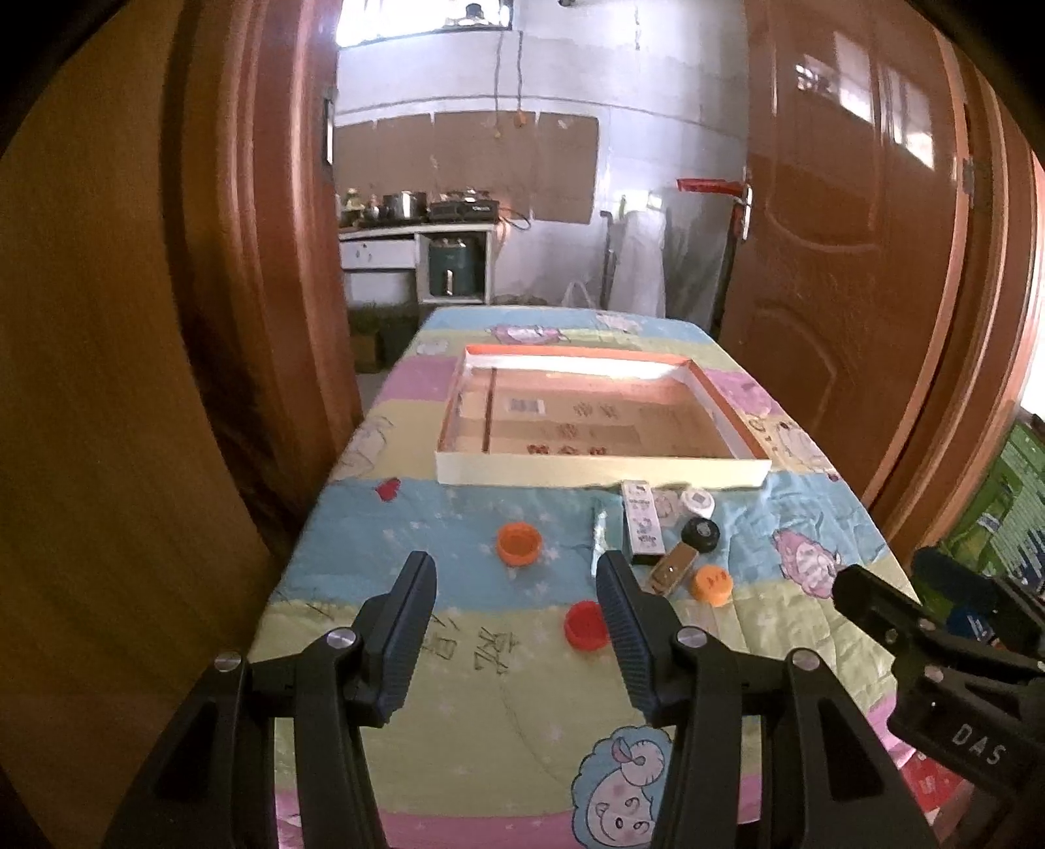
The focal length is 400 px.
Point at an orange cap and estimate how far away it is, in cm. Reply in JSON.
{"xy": [520, 544], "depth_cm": 26.8}
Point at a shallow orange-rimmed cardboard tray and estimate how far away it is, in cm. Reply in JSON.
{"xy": [601, 471], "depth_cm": 31.7}
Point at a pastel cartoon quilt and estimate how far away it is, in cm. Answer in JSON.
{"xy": [490, 719], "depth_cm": 17.7}
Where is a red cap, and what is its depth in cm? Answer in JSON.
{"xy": [585, 624], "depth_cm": 22.0}
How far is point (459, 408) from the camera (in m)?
0.411
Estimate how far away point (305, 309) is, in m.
0.278
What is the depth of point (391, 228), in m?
1.489
